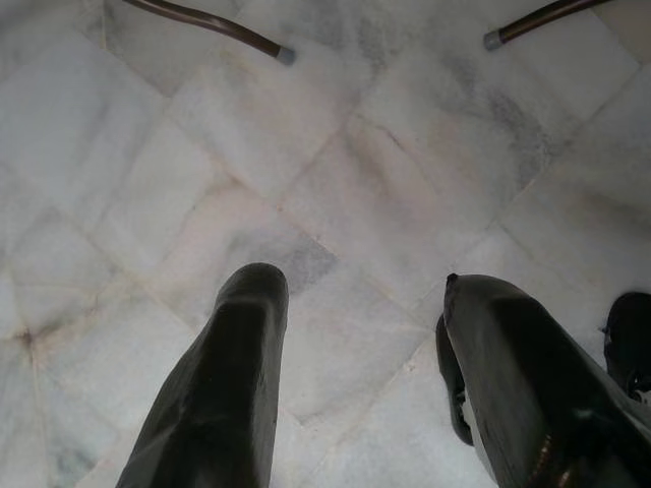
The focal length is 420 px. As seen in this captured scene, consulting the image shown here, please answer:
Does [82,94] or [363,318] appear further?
[82,94]

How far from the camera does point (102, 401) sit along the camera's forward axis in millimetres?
713

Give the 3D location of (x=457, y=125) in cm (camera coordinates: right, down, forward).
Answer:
(19.7, -18.2, 63.7)

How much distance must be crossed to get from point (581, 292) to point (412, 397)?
291 mm

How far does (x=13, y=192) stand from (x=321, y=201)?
0.607 meters

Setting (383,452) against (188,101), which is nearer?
(383,452)

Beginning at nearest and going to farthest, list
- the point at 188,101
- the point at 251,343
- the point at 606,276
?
1. the point at 251,343
2. the point at 606,276
3. the point at 188,101

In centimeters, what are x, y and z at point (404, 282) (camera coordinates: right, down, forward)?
(11.6, 6.0, 63.8)

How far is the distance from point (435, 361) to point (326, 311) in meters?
0.183

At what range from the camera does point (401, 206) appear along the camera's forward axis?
25.32 inches

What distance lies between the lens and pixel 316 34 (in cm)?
67.9

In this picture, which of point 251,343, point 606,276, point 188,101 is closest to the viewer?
point 251,343

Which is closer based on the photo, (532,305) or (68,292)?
(532,305)

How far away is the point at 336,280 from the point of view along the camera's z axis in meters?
0.655

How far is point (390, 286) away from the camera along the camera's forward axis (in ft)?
2.102

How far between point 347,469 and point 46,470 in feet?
1.757

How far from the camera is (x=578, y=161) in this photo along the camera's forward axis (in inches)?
23.83

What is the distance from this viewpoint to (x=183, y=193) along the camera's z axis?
27.73 inches

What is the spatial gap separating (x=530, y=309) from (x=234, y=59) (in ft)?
2.411

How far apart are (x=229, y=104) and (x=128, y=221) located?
0.884 ft

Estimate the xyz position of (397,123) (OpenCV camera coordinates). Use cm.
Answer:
(10.7, -18.9, 65.1)

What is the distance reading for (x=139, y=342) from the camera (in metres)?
0.704

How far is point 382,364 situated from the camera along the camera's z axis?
0.637 m
